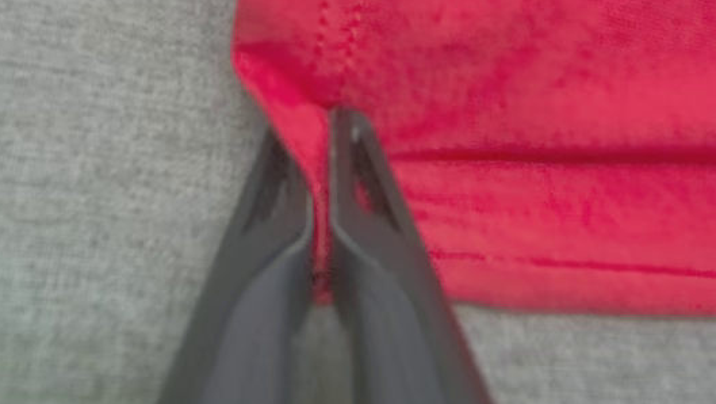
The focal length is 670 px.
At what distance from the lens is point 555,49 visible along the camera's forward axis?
9.5cm

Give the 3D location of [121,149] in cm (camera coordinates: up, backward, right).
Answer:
(0.7, -9.2, -3.3)

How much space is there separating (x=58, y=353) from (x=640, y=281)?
7.8 cm

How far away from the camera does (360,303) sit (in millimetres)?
74

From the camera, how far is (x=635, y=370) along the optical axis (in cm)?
9.5

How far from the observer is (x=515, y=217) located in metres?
0.099

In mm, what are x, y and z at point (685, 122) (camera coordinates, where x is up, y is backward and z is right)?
(12, -99, 48)

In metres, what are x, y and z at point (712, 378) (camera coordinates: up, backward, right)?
(-0.024, -0.097, 0.048)

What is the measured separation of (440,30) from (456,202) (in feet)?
0.082

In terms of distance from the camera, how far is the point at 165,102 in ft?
0.313

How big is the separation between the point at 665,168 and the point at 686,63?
1.6 centimetres

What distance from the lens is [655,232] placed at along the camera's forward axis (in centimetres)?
10.1

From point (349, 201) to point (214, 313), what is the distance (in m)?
0.021

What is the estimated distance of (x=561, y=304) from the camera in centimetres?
9.6

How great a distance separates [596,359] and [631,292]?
1.1 centimetres

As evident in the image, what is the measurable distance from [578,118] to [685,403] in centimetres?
4.0

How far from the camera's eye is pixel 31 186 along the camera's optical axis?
0.089 m

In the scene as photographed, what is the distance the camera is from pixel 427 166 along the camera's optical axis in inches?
3.91
